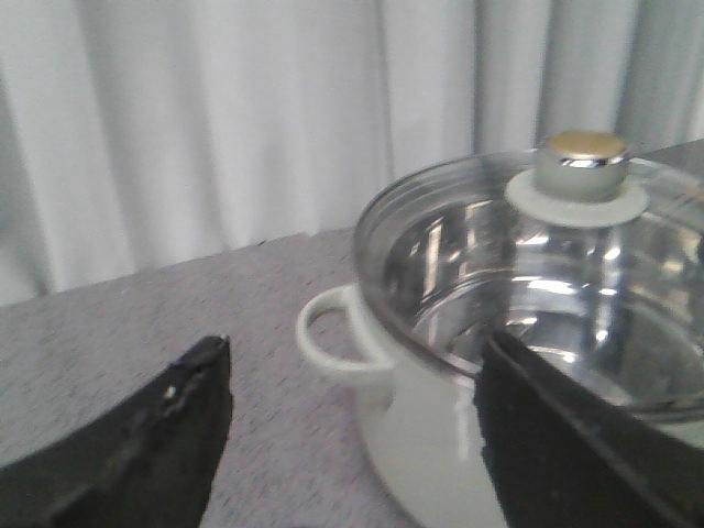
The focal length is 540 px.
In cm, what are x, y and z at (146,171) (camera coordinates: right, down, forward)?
(-21.0, -7.3, 55.6)

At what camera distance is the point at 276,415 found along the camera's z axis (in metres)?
0.399

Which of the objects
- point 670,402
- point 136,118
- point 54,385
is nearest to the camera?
point 670,402

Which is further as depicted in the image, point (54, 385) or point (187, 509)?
point (54, 385)

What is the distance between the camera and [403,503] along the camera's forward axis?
11.70 inches

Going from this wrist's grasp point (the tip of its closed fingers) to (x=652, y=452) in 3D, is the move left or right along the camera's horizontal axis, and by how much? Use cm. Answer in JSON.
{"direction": "right", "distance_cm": 3.8}

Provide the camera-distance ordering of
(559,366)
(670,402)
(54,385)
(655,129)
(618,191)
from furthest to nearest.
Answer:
1. (655,129)
2. (54,385)
3. (559,366)
4. (618,191)
5. (670,402)

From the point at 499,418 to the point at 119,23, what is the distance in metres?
0.506

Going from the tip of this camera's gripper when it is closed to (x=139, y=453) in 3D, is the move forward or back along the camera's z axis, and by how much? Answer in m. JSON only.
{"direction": "back", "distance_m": 0.048}

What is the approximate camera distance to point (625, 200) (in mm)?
277

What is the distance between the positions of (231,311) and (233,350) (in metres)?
0.056

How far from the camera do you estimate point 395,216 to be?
1.202ft

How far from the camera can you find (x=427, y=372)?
24.6cm

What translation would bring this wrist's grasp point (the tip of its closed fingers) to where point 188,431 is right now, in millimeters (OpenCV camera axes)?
(-26, -2, -28)

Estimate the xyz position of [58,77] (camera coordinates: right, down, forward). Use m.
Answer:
(-0.259, -0.145, 0.482)

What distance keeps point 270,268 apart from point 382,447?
301 millimetres

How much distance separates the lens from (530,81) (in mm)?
634

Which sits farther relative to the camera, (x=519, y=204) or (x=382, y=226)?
(x=382, y=226)

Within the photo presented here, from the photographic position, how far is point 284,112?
55.5 centimetres

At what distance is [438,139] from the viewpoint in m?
0.626

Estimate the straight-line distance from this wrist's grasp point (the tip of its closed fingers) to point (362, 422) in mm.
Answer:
218

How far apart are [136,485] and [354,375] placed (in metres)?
0.202

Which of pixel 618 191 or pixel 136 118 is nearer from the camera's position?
pixel 618 191

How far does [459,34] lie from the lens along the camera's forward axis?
1.897 ft

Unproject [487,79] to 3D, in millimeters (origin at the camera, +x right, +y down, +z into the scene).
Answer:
(159, -191, 642)

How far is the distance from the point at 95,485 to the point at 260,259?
53.5cm

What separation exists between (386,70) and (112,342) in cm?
38.2
